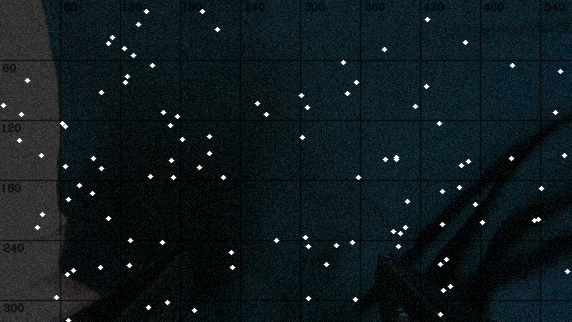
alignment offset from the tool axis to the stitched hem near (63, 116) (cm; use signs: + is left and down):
7.7, -4.2
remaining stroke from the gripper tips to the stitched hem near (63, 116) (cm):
2.6
